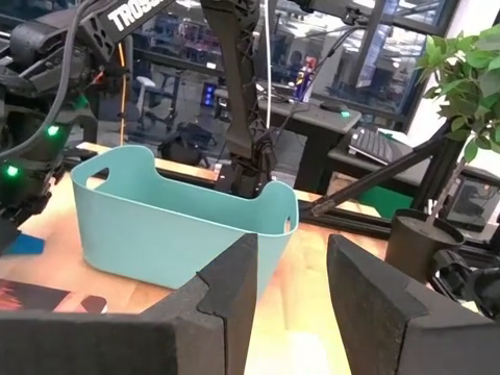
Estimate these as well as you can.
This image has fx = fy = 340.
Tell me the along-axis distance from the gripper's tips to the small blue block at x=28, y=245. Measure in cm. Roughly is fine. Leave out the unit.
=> 26
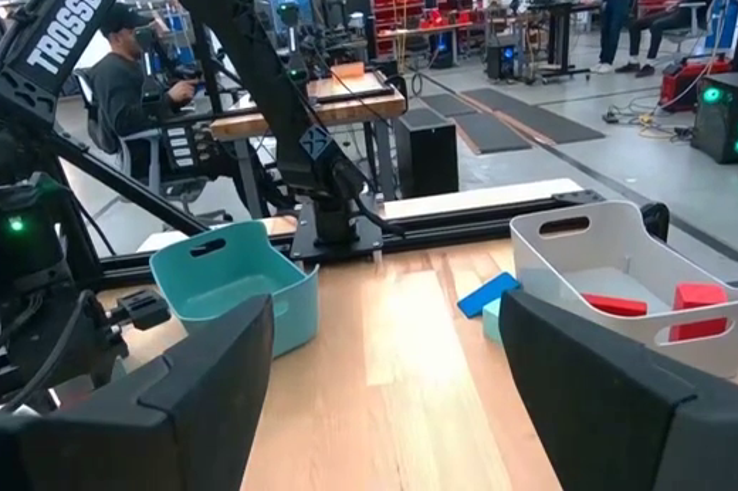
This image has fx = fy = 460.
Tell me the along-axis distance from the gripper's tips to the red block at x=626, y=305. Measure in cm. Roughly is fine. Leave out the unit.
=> 28
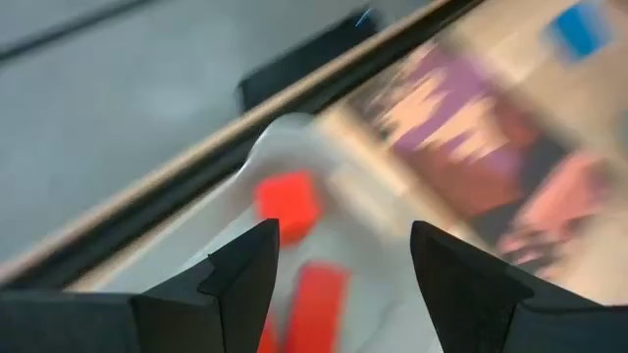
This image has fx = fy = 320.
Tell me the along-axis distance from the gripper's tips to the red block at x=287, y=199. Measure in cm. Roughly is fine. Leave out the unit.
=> 8
